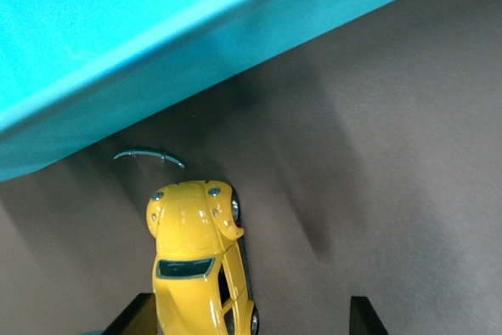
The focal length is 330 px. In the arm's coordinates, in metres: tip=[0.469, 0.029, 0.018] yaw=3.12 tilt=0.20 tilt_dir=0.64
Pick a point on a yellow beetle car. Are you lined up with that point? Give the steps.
Yellow beetle car: pixel (206, 309)
Going straight down, the gripper lands at: (264, 286)
Error right in the picture ≈ -0.022 m
Error up in the picture ≈ 0.005 m (as if seen from straight overhead; perspective puts the point's pixel below the landing spot)
Picture right, in the arm's axes = (cos(yaw), sin(yaw)) = (cos(3.12), sin(3.12)) = (-1.000, 0.022)
Picture up, in the arm's axes = (-sin(yaw), cos(yaw)) = (-0.022, -1.000)
Move = error right × picture right + error up × picture up = -0.022 × (-1.000, 0.022) + 0.005 × (-0.022, -1.000) = (0.022, -0.005) m
New position = tip + move = (0.469, 0.029) + (0.022, -0.005) = (0.491, 0.024) m
Length of the move = √(0.022² + (-0.005)²) = 0.023 m
Lined up (within 0.02 m)? 0.023 ≥ 0.02, so no
